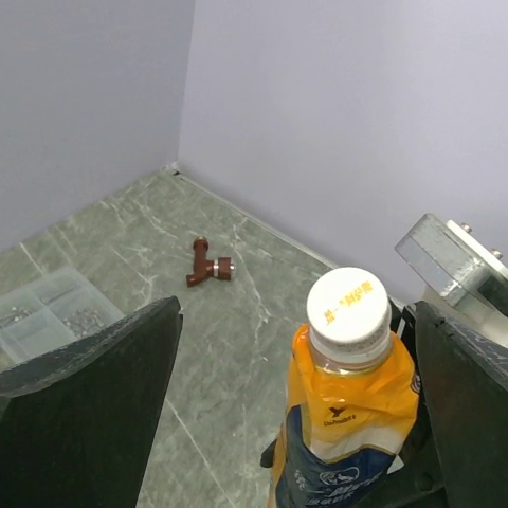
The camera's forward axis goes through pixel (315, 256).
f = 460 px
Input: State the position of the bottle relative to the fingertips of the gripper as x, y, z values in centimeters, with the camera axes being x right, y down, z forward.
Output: (2.0, 3.6, 1.9)
